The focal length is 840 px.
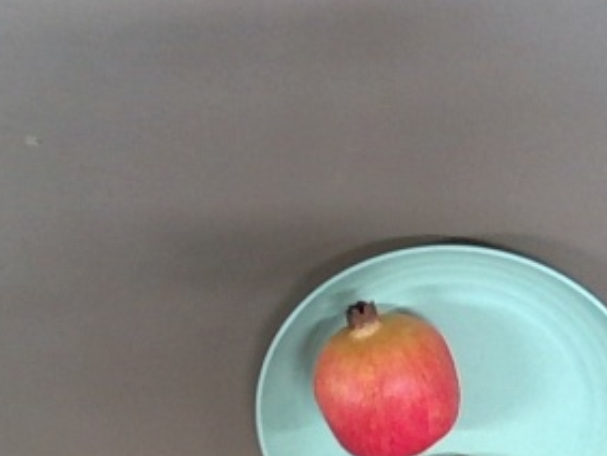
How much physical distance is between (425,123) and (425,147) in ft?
0.041

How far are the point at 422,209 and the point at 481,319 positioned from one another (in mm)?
70

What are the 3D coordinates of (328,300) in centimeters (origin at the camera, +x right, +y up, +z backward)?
(1.4, -4.1, -46.7)

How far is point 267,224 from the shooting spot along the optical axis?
47.4 cm

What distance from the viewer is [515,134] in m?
0.426

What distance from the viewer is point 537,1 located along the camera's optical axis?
404mm

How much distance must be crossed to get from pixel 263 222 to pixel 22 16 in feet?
0.551

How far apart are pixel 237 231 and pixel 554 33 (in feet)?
0.656

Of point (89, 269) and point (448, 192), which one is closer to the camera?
point (448, 192)

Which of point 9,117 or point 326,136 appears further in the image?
point 9,117

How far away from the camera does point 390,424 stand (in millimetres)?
412

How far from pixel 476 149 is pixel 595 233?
0.077 metres

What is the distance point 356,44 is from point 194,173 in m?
0.116

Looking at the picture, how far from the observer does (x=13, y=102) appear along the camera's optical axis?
0.485 meters

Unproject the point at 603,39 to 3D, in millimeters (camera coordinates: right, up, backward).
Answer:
(146, 91, -402)

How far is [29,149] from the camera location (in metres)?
0.492

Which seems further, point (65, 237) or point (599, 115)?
point (65, 237)

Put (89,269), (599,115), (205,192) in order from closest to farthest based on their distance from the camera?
(599,115), (205,192), (89,269)

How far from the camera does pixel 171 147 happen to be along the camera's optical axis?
18.60 inches

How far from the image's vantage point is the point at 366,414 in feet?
1.352

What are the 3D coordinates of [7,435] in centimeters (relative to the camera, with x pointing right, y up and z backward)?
(-19.8, -14.0, -56.4)

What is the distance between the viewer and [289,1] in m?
0.432

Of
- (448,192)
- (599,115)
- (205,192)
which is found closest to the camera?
(599,115)
